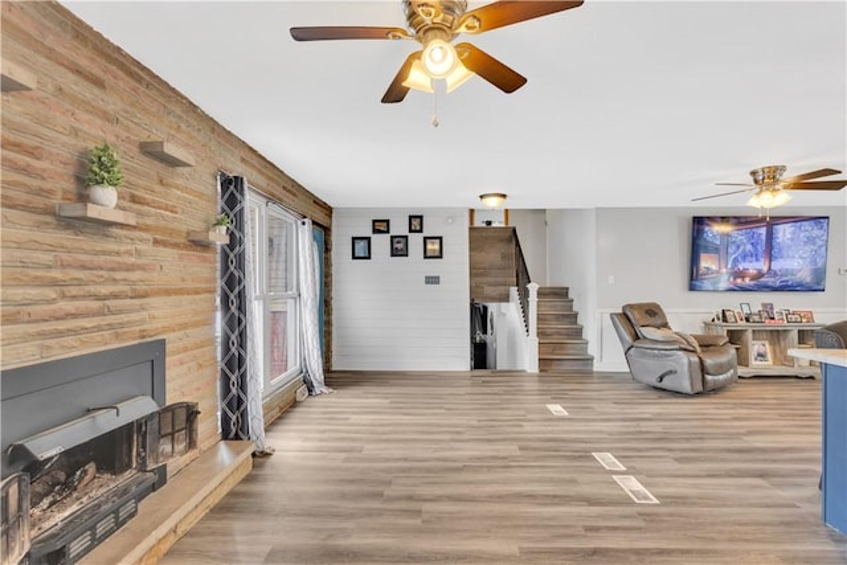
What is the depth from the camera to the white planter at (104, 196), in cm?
186.1
